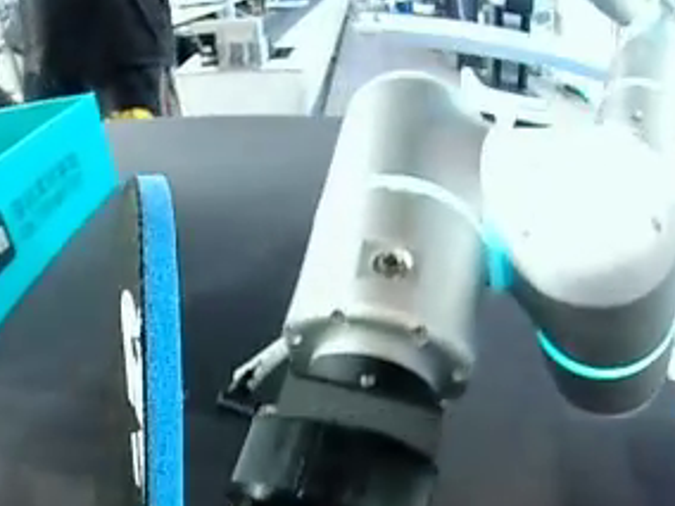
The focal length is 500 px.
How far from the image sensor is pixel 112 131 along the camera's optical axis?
84.9 centimetres

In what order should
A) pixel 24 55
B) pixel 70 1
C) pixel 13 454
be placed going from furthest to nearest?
pixel 24 55, pixel 70 1, pixel 13 454

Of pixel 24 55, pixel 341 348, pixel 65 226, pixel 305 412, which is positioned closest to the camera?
pixel 305 412

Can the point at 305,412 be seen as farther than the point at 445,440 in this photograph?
No

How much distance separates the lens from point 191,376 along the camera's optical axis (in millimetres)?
361

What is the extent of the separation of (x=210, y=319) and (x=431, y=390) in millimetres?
252

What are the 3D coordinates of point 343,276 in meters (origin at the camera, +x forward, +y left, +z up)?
(0.221, -0.003, -0.010)

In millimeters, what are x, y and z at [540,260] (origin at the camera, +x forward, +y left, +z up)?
(233, -100, 2)

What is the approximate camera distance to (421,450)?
0.14 m

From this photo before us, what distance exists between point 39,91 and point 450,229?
119.2 cm

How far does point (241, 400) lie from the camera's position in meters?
0.24

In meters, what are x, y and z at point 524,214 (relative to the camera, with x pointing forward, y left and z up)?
(0.239, -0.093, 0.023)

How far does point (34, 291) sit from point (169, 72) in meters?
0.91

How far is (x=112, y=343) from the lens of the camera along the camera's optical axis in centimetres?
38.5

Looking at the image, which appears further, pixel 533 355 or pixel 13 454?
pixel 533 355

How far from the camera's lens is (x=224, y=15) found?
328.1 centimetres

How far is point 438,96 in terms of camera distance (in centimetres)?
29.2

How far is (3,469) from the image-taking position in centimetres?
26.9

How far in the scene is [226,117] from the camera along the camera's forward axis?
0.88 meters

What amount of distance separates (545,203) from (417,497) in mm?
157

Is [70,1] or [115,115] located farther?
[115,115]

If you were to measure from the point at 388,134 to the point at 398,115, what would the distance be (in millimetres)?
19

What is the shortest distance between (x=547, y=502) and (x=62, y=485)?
331 mm
